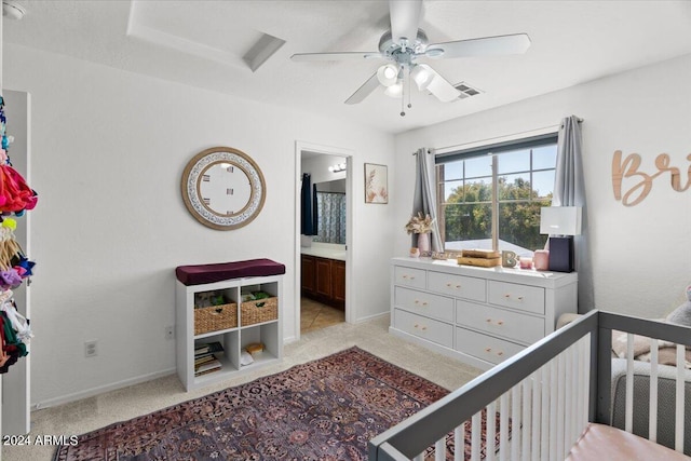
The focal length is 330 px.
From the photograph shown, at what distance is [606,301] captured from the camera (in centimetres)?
261

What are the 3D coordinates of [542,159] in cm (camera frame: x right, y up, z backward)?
(188, 68, -311)

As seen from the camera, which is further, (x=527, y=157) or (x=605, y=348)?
(x=527, y=157)

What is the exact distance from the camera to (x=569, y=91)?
2781 mm

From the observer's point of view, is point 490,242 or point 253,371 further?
point 490,242

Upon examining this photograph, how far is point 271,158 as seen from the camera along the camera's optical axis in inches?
127

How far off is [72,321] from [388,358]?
2.47 m

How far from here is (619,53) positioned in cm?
220

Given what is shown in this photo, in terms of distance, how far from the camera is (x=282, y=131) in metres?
3.29

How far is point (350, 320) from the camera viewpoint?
3965 millimetres

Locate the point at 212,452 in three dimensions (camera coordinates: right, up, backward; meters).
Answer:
(-0.74, -1.23, -1.80)

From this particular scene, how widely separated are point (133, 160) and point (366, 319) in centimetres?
297

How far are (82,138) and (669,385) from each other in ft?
11.9

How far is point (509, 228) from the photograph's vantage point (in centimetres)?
338

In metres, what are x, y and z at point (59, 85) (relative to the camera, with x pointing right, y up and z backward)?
(-1.95, 0.99, -2.23)

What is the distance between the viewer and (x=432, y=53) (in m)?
1.77

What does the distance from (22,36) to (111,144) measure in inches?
29.0

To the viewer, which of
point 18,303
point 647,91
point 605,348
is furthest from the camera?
point 647,91

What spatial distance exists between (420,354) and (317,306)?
2018 mm

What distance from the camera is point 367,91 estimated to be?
218 centimetres

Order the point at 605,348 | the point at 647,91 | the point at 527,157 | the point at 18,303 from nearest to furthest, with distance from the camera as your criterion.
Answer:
the point at 605,348
the point at 18,303
the point at 647,91
the point at 527,157

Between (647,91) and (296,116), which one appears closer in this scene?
(647,91)

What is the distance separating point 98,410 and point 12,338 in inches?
49.3
